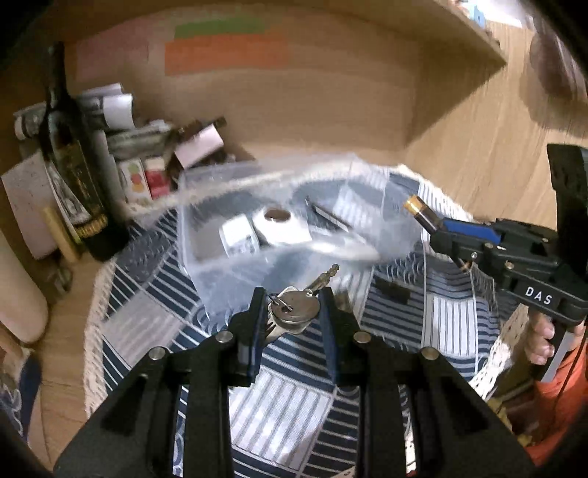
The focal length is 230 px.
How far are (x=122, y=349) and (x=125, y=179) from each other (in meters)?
0.217

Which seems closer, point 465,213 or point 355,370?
point 355,370

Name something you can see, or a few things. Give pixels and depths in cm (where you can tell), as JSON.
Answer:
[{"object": "clear plastic box", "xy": [206, 250]}, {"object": "lighter", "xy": [421, 211], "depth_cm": 15.8}]

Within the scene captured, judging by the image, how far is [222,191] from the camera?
315mm

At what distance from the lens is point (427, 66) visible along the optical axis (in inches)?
12.98

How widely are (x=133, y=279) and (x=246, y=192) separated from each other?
0.680 feet

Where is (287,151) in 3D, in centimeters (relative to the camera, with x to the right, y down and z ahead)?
(-1.3, -16.8, 42.0)

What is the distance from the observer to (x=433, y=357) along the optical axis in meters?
0.062

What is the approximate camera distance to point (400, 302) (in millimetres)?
222

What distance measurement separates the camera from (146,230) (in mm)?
259

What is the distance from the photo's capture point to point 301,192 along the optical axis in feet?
1.189

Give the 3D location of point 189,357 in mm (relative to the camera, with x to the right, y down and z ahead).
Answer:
(-41, 47, 72)

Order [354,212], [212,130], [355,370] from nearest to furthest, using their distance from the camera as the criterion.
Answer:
[355,370], [212,130], [354,212]

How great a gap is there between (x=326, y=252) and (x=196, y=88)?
1.084ft

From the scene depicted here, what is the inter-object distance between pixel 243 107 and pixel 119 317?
14.17 inches

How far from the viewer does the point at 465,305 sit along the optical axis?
212mm

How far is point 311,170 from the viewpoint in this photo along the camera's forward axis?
32.4 centimetres

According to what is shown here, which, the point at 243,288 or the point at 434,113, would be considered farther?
the point at 434,113
